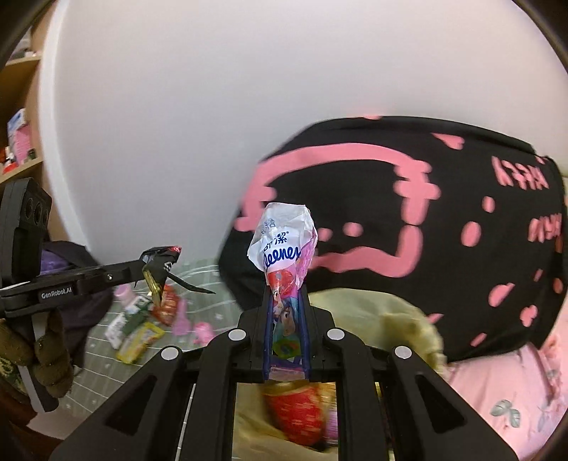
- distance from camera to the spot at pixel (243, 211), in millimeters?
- Estimated at 354 mm.
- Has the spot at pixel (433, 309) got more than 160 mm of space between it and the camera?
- yes
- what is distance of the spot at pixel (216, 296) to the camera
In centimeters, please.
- Roughly 40.7 cm.
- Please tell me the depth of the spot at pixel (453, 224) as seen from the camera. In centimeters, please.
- Looks like 26.1 cm.
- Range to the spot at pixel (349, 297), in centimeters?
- Around 24.3 cm.
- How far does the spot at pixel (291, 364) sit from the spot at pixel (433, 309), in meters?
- My estimate is 0.328 m.
